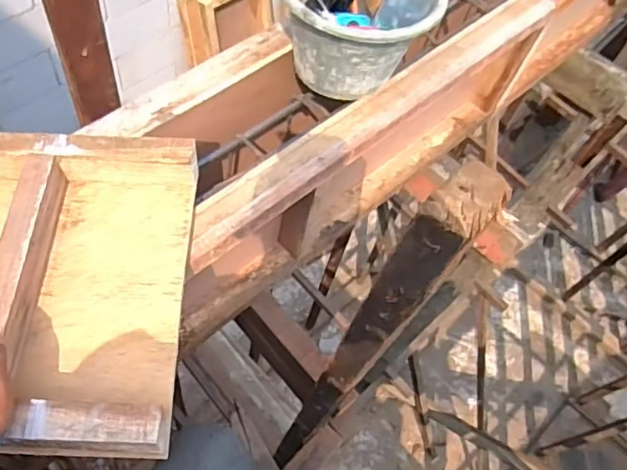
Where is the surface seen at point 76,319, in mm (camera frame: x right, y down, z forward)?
(-283, 100, 635)

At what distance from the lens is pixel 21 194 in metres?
0.663

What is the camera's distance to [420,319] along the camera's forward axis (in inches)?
69.01

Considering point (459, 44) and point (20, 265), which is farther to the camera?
point (459, 44)

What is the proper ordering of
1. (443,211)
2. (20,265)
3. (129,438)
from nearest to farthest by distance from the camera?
(443,211), (129,438), (20,265)

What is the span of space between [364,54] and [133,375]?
556 millimetres

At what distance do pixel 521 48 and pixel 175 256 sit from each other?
875mm

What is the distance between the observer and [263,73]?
3.191ft

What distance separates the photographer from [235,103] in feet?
3.146

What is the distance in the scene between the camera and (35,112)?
7.136ft

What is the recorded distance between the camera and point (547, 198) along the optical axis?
1.170 meters

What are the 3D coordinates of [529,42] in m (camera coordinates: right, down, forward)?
(0.429, -0.384, 1.191)

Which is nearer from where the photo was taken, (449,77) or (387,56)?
(387,56)

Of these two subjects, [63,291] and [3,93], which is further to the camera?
[3,93]

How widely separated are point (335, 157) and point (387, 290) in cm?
40.8

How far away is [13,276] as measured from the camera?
1.960 ft

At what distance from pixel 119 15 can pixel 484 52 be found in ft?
5.792

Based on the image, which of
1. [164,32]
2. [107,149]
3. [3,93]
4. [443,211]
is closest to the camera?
[443,211]

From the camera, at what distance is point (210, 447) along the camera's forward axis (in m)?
0.614

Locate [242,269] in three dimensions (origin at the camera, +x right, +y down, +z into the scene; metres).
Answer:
(-0.133, 0.064, 1.024)

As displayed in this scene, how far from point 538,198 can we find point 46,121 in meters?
1.901

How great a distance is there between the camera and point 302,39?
853mm

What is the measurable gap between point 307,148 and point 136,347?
0.409 meters
